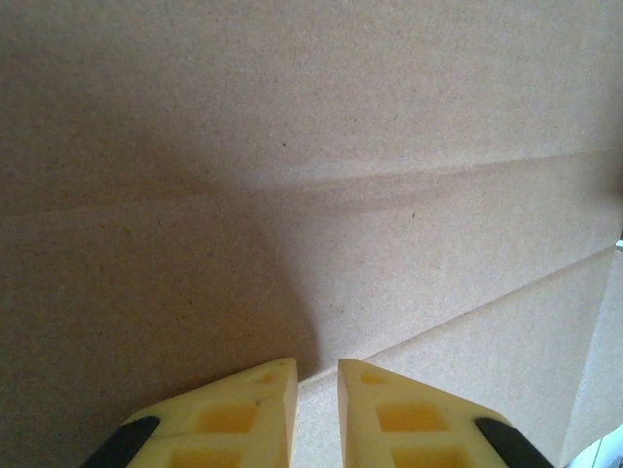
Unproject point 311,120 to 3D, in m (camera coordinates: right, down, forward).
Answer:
(0.000, -0.024, 0.080)

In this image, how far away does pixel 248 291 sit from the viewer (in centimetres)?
8.2

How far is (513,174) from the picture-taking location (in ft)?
0.423

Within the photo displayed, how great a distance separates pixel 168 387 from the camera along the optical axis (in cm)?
7.8

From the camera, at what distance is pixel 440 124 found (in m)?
0.102

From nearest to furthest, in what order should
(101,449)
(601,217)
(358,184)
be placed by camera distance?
1. (101,449)
2. (358,184)
3. (601,217)

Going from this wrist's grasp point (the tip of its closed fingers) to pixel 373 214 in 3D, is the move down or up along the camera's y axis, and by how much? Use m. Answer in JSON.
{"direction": "up", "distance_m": 0.040}

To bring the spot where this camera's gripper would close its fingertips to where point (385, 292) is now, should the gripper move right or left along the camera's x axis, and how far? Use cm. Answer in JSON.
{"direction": "right", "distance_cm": 2.0}

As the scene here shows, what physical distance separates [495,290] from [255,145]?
0.113 m

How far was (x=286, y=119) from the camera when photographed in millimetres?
77

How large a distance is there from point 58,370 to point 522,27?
14.2 cm

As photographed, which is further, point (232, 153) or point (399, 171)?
point (399, 171)

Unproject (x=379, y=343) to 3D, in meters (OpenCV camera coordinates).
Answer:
(0.020, 0.031, 0.112)

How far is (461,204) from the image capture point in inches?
4.61

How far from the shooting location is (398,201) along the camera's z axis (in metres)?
0.101

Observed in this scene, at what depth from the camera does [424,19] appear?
0.090m

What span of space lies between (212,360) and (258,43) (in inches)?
2.50

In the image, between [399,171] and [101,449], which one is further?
[399,171]

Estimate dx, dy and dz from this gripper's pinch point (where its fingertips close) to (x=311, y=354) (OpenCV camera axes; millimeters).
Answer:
(-1, -4, 4)

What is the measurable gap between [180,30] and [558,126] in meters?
0.135

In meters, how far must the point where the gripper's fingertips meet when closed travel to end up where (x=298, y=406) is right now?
0.012

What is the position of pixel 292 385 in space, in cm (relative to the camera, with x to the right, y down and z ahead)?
(-0.4, 3.2, 8.3)

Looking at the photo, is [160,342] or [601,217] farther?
[601,217]

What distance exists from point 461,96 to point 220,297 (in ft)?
0.270

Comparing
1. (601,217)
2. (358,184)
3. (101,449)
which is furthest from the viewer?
(601,217)

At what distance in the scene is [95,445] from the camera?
2.86 inches
